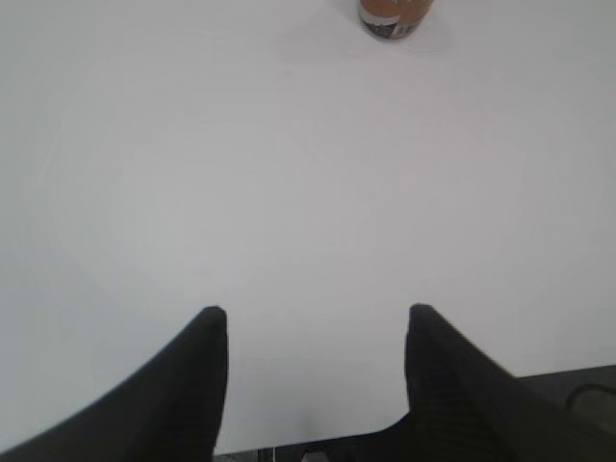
Euclidean distance, fingertips → the bottle? Round it.
Answer:
13 inches
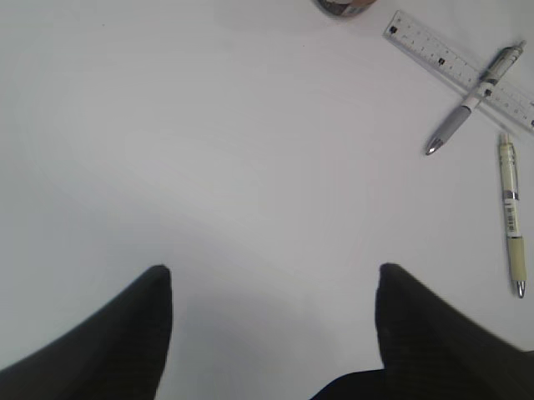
Euclidean distance, fingertips → the pen at (506, 152)? Round it.
Answer:
13 inches
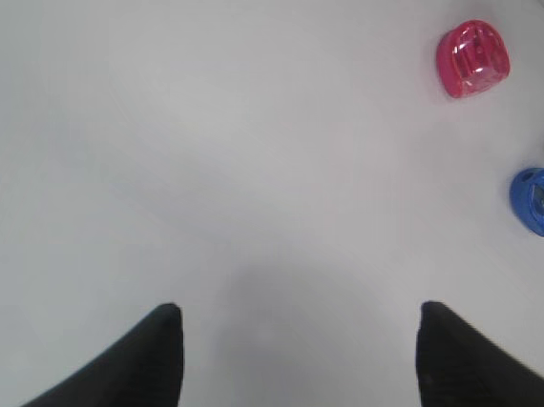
Euclidean distance, fingertips → the pink sharpener? Round it.
Answer:
9 inches
